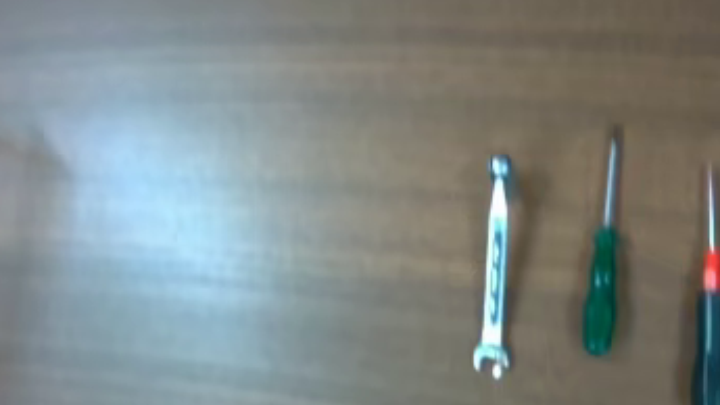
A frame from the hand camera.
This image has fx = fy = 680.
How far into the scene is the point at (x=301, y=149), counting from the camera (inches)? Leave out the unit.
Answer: 18.2
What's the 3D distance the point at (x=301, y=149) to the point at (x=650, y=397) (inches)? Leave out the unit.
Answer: 10.6
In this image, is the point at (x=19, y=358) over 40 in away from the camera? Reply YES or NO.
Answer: NO
